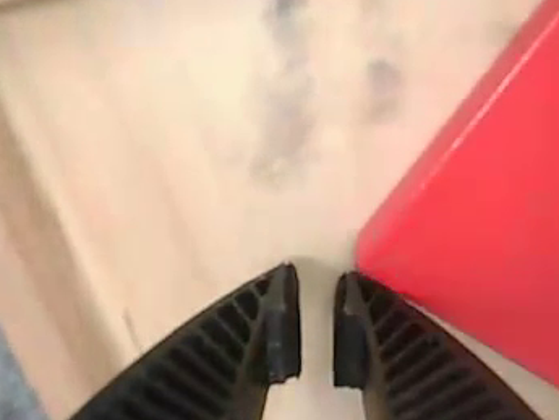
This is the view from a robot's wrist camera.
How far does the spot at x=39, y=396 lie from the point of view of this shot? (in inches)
5.7in
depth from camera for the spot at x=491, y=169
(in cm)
12.2cm
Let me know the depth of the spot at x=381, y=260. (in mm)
130mm
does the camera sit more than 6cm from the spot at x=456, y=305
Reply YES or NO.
YES
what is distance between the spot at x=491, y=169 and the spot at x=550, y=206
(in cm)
1.3cm
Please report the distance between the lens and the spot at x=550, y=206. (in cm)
12.4cm
